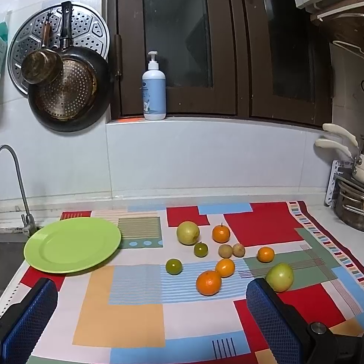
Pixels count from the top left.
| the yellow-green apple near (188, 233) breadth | 4.9 cm |
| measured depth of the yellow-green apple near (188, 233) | 46.9 cm |
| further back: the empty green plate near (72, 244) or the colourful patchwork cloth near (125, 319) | The empty green plate |
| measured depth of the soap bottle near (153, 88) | 51.6 cm |
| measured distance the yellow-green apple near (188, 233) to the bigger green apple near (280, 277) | 20.8 cm |
